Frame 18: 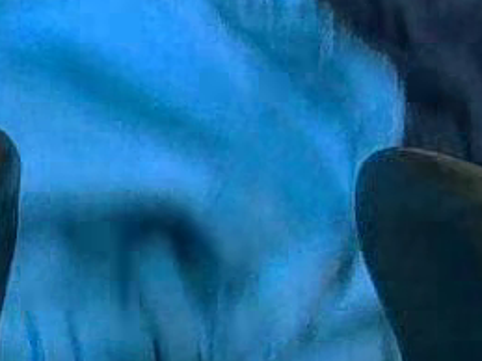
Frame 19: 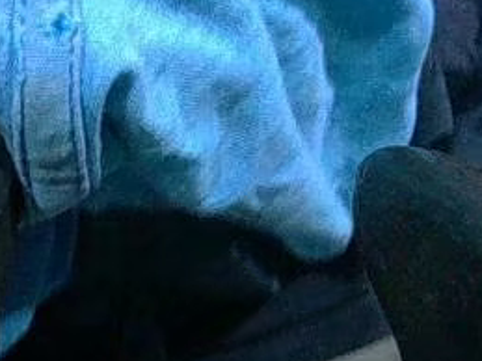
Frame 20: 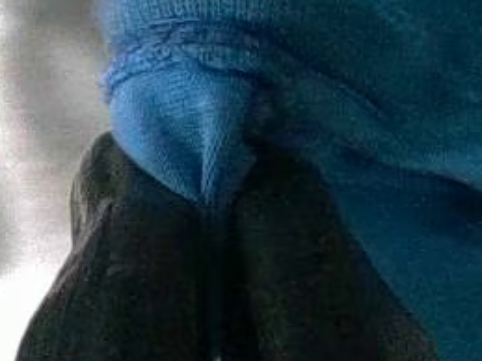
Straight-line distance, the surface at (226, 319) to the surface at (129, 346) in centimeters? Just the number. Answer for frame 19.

3.8

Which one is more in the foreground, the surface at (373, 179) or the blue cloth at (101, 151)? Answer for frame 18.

surface at (373, 179)

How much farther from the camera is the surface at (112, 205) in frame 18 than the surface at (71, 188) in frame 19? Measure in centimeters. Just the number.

6.9

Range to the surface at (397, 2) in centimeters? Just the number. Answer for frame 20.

11.6

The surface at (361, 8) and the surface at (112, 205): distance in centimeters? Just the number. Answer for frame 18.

20.0

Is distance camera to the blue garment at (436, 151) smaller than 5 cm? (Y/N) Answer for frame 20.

N

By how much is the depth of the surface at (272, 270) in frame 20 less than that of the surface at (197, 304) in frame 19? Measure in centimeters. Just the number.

13.6

